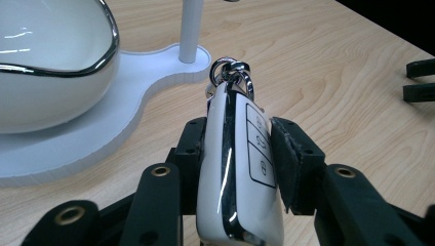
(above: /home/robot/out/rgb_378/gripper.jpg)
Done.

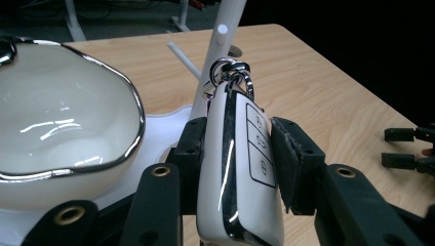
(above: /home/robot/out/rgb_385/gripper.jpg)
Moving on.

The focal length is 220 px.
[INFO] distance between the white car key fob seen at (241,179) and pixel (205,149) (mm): 18
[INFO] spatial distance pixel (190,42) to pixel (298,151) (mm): 416
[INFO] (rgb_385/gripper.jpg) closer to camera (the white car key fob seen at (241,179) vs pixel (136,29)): white car key fob seen at (241,179)
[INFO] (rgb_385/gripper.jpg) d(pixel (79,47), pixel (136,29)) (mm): 1426
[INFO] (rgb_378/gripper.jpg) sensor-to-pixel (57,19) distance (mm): 192
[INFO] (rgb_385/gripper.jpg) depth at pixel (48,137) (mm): 210
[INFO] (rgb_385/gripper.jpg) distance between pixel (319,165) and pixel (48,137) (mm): 238
